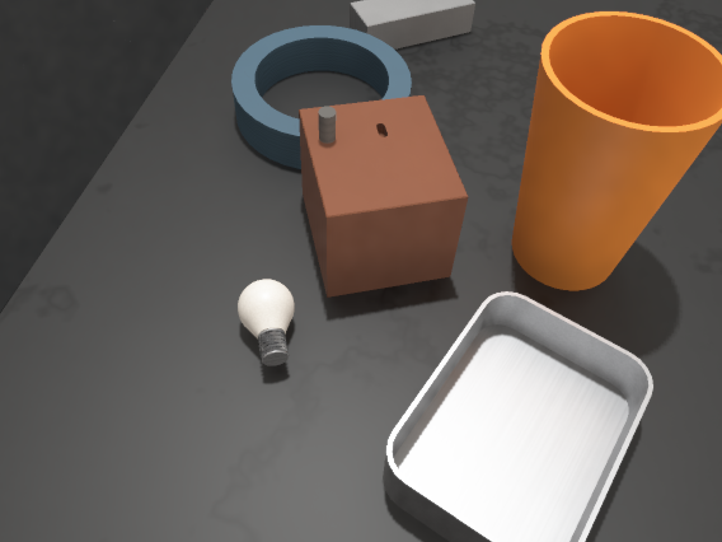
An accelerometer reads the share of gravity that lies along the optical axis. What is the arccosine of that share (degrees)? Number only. 37
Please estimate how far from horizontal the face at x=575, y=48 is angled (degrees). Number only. 84
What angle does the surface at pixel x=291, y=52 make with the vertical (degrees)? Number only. 0
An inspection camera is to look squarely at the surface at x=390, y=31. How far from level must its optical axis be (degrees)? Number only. 0
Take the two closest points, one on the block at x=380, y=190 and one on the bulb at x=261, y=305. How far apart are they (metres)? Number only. 0.02
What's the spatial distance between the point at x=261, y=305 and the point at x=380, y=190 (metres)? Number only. 0.07
